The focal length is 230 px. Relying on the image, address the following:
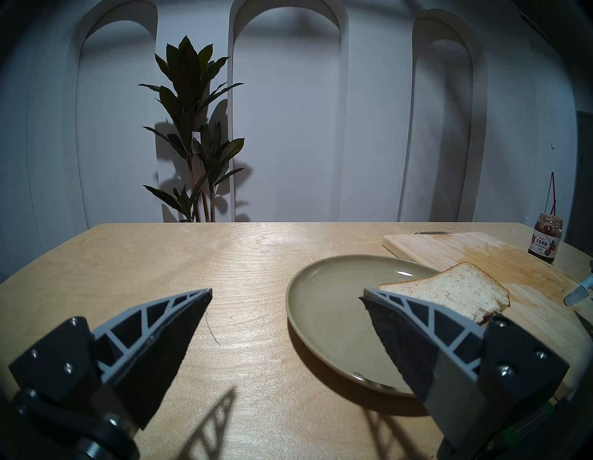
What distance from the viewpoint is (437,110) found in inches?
68.36

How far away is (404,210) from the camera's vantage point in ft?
6.44

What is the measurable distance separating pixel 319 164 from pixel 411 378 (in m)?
1.79

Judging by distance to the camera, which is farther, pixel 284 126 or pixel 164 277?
pixel 284 126

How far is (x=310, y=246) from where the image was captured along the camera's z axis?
1.289 feet

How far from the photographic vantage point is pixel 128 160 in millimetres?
1582

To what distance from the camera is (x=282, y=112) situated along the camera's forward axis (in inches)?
64.09

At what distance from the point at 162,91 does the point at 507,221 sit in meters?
3.04

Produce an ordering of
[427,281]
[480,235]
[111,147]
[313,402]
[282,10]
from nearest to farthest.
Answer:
[313,402] < [427,281] < [480,235] < [282,10] < [111,147]

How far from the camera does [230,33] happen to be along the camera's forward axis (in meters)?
1.31

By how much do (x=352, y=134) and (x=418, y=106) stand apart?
2.422 feet

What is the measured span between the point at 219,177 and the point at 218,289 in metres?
1.37

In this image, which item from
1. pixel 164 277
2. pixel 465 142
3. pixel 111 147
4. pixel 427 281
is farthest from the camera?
pixel 465 142

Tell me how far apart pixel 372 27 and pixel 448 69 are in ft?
2.82

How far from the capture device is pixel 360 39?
1.35 meters

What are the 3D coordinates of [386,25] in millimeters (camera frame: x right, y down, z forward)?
(671, -1435, 1333)

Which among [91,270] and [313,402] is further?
[91,270]

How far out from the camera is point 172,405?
4.94 inches

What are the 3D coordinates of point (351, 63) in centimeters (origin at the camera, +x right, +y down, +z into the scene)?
(40.7, -111.4, 140.2)

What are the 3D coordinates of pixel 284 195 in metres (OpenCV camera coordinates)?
(-0.059, -0.266, 1.809)

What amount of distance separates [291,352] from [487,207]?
2466mm

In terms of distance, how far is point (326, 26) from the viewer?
4.815ft
